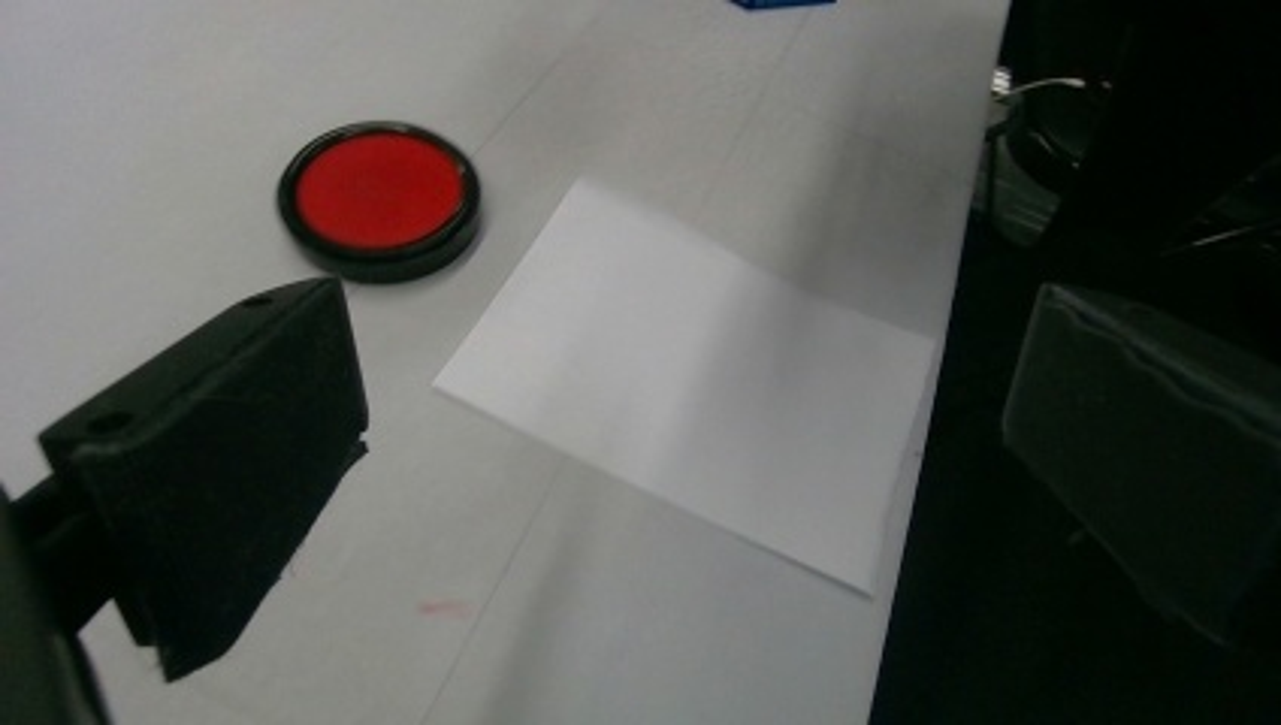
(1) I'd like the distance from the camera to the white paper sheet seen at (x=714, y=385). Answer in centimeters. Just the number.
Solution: 22
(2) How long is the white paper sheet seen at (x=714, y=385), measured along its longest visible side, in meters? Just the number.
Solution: 0.15
